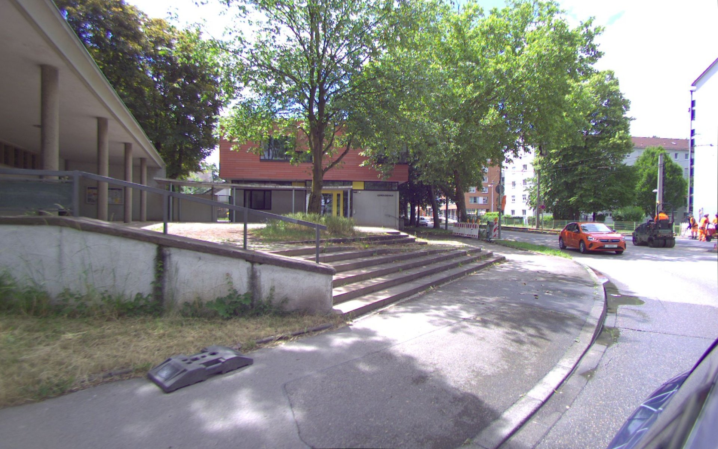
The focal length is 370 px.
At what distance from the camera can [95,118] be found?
500 inches

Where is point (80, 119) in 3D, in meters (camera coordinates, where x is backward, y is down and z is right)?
(-12.87, -3.37, -9.48)

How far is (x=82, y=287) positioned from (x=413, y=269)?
5.65 meters

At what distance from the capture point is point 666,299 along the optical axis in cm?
732

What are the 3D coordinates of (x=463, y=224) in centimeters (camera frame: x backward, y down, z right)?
(-2742, 32, 810)

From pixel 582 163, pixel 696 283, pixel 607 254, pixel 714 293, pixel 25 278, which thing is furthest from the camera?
pixel 582 163

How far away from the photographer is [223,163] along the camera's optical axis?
27436mm

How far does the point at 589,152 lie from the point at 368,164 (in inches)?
1270

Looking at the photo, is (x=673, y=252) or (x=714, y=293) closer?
(x=714, y=293)

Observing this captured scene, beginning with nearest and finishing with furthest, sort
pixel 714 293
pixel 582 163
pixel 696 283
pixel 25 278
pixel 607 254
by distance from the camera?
pixel 25 278
pixel 714 293
pixel 696 283
pixel 607 254
pixel 582 163

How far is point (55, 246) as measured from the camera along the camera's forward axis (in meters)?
4.06

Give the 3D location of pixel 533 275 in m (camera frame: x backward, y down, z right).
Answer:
(-8.94, 1.29, 4.31)

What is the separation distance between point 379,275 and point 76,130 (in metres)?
14.3

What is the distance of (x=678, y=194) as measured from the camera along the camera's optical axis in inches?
2361

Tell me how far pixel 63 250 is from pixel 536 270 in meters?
9.92

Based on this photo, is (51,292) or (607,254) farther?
(607,254)

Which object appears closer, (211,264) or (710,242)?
(211,264)

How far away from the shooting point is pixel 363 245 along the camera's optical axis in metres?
8.88

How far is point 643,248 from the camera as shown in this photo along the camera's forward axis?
18.2 m

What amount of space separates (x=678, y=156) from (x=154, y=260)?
306ft

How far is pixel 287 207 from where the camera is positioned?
2992cm

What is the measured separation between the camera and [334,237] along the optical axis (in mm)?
10294

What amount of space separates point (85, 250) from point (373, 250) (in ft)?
18.4
